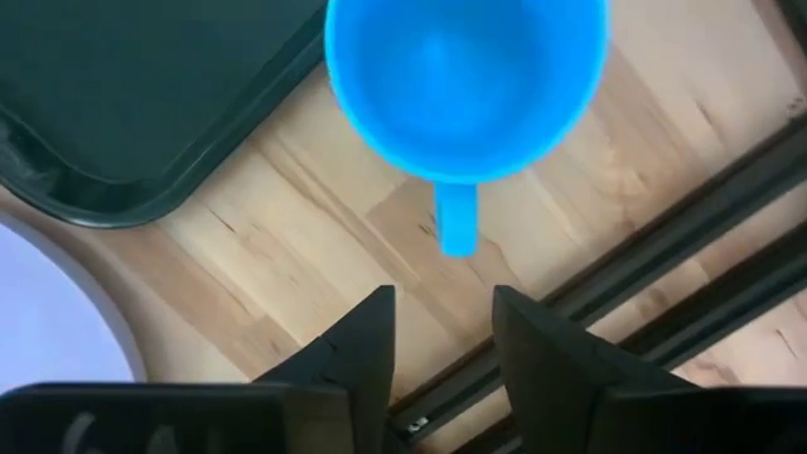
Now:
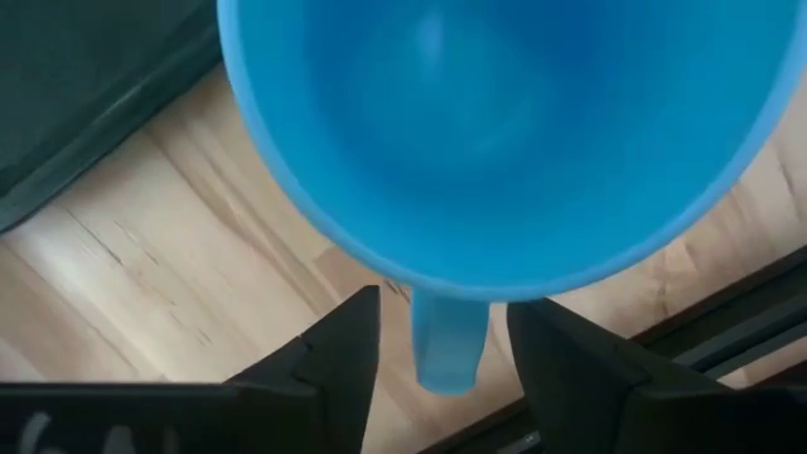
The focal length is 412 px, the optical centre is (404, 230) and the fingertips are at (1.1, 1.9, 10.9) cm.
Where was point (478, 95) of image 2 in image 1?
[469, 82]
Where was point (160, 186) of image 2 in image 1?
[259, 176]
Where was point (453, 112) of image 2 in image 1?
[453, 97]
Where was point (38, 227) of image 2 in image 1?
[180, 214]
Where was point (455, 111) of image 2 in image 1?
[455, 95]
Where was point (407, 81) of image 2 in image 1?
[421, 80]
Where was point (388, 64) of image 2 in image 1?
[408, 72]
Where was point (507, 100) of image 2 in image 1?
[488, 82]
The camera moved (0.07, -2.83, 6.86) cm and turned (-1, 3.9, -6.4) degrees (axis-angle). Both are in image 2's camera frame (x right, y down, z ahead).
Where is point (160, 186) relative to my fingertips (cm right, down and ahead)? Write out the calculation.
Match in image 1: (259, 176)
Lens distortion: small
Without the rotation = (259, 176) rotated by (1, -3.9, 6.4) degrees = (234, 149)
Disparity in x = 234 - 160 = 74 px
Pixels from centre = 234 - 404 = -170 px
Depth = (focal length × move right - pixels from centre × move ahead) / disparity = (412 × 0.07 - (-170) × 6.86) / 74 = (28.84 - (-1166.2)) / 74 = 1195.04 / 74 = 16.1 cm
Right of the camera = (x - centre x) × depth / focal length = (160 - 404) × 16.1 / 412 = -9.5 cm
Down from the camera = (y - centre y) × depth / focal length = (186 - 230) × 16.1 / 412 = -1.7 cm
From the fingertips = (right, down, depth) - fingertips = (-9.5, -1.7, 16.1) - (1.1, 1.9, 10.9) = (-10.6, -3.6, 5.2) cm
Between the fingers? no
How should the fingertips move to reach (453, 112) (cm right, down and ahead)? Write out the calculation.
Match in image 1: (453, 97)
Lens distortion: small
Without the rotation = (453, 97) rotated by (1, -3.9, 6.4) degrees = (440, 95)
Disparity in y = 95 - 112 = -17 px
Pixels from centre = 95 - 230 = -135 px
Depth = (focal length × move down - pixels from centre × move ahead) / disparity = (412 × (-2.83) - (-135) × 6.86) / (-17) = (-1165.96 - (-926.1)) / (-17) = -239.86 / (-17) = 14.1 cm
Right of the camera = (x - centre x) × depth / focal length = (453 - 404) × 14.1 / 412 = 1.7 cm
Down from the camera = (y - centre y) × depth / focal length = (112 - 230) × 14.1 / 412 = -4.0 cm
From the fingertips = (right, down, depth) - fingertips = (1.7, -4.0, 14.1) - (1.1, 1.9, 10.9) = (0.6, -5.9, 3.2) cm
Between the fingers? no
